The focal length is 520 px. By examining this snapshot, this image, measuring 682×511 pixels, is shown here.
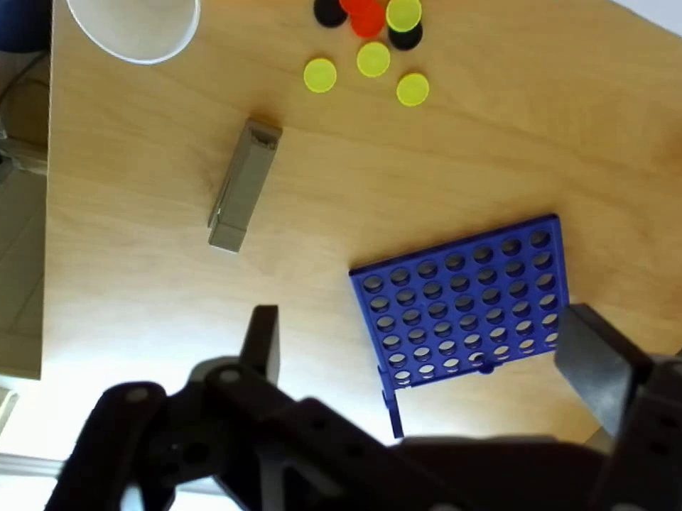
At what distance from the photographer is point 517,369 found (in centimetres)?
79.8

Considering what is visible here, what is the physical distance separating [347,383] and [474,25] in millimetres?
519

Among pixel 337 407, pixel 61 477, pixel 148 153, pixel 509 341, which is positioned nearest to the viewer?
pixel 61 477

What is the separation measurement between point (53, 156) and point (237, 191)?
195 millimetres

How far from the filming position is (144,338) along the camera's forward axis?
0.687 metres

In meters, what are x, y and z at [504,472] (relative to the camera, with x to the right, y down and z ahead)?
(0.028, 0.037, 0.089)

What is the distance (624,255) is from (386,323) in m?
0.322

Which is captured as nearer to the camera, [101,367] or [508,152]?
[508,152]

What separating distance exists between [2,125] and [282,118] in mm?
1034

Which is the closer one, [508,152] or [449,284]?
[508,152]

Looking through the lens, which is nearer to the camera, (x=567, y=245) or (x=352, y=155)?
(x=352, y=155)

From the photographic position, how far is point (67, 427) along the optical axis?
783 millimetres

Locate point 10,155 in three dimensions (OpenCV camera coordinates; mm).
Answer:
(-787, -238, 1217)

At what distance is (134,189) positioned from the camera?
55.6 centimetres

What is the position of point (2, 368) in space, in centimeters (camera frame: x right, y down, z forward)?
(-51.6, 17.3, 77.7)

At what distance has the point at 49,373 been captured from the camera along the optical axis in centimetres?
71.1

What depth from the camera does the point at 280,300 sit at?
0.674 meters

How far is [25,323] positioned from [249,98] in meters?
0.657

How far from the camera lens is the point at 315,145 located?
55.0 centimetres

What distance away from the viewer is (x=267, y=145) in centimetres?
51.1

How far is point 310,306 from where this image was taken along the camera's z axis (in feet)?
2.255

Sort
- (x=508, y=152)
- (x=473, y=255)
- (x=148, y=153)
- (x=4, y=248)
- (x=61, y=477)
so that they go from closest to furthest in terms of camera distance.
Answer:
(x=61, y=477) < (x=148, y=153) < (x=508, y=152) < (x=473, y=255) < (x=4, y=248)

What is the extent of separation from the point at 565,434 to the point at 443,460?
954 millimetres
